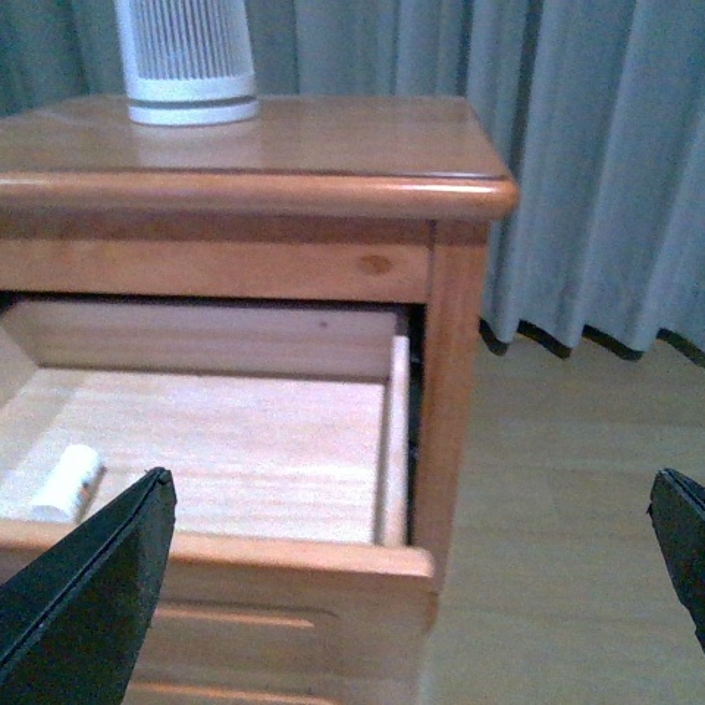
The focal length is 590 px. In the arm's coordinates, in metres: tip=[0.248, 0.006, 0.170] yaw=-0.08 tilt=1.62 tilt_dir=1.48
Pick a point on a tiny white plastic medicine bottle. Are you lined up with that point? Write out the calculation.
Tiny white plastic medicine bottle: pixel (69, 482)
Spot straight below the gripper: below the image
Gap right in the image: about -0.194 m
Gap up in the image: about 0.207 m
Image right, in the arm's axes = (cos(yaw), sin(yaw)) = (cos(-0.08), sin(-0.08)) = (0.997, -0.080)
Image up, in the arm's axes = (-sin(yaw), cos(yaw)) = (0.080, 0.997)
Move = gap right * image right + gap up * image up = -0.194 * (0.997, -0.080) + 0.207 * (0.080, 0.997) = (-0.177, 0.222) m
New position = tip + move = (0.248, 0.006) + (-0.177, 0.222) = (0.071, 0.228) m
Length of the move = sqrt((-0.177)^2 + 0.222^2) = 0.284 m
Lined up (within 0.02 m)? 0.284 >= 0.02, so no
